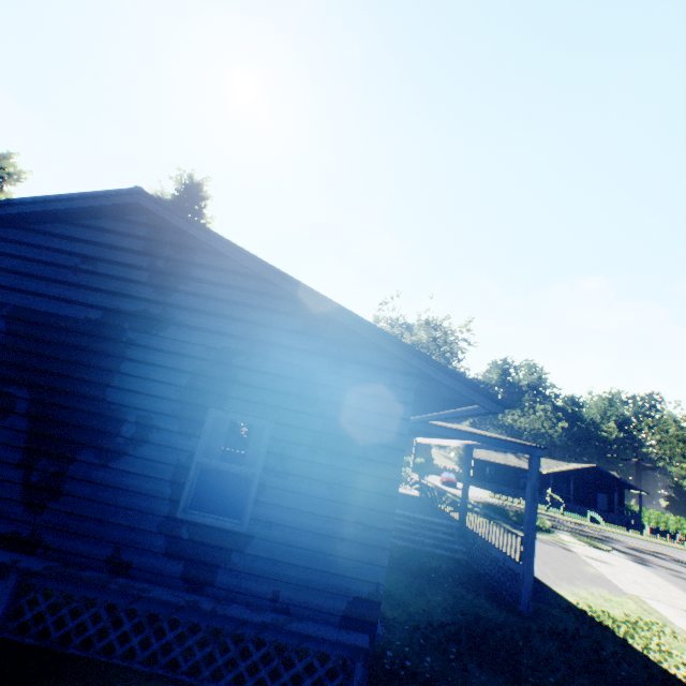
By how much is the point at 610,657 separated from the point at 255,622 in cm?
835

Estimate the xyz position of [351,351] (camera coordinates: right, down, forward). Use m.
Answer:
(0.13, 0.13, 5.68)

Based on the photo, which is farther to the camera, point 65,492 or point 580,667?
point 580,667

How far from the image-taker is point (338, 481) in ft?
17.0

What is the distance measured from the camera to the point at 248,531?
4.97 m

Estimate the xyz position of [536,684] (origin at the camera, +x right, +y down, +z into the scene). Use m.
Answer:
(3.46, 6.10, 6.13)

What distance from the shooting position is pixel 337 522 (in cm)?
503

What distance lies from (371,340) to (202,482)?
9842 mm

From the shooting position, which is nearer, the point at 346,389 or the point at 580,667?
the point at 346,389

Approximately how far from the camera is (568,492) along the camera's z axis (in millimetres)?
50688

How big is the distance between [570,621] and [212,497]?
34.7 ft

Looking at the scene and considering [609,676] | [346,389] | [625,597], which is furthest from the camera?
[625,597]

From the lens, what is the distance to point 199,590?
4.77 metres

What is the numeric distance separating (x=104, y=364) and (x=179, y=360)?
1.18m

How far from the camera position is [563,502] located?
46438 mm

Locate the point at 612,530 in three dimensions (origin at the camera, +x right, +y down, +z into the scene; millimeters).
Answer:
(26648, 18490, 33906)

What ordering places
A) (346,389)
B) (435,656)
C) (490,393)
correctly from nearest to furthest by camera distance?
(490,393) < (346,389) < (435,656)

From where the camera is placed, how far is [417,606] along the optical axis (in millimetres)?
8250

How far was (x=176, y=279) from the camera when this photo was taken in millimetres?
5910

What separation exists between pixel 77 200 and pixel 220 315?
2.97 meters

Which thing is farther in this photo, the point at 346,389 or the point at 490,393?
the point at 346,389

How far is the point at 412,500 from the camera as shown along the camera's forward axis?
18672mm

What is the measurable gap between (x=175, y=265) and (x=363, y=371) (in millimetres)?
3755
